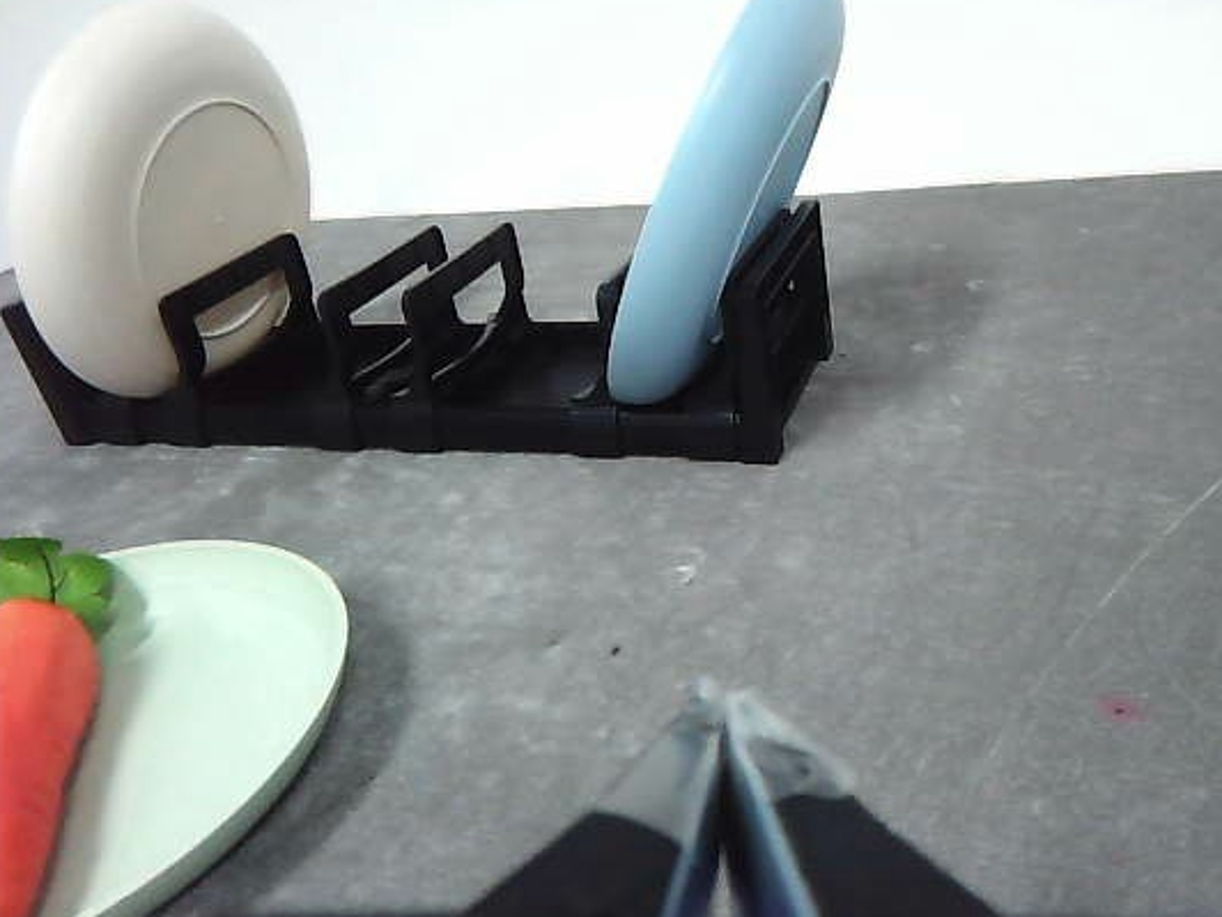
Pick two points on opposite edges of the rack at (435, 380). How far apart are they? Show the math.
Real span ≈ 10.6 cm
Opposite edges: (412, 240), (425, 451)
Span in pixels = √((425 − 412)² + (451 − 240)²) = 211 px
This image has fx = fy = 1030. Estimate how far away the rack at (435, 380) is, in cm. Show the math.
Distance from the camera = focal length × real span / span in pixels = 1030 × 10.6 / 211 = 51.7 cm
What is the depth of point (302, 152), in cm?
55.7
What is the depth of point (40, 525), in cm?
48.2
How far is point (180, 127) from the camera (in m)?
0.467
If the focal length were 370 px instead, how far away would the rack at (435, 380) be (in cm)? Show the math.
Distance from the camera = focal length × real span / span in pixels = 370 × 10.6 / 211 = 18.6 cm
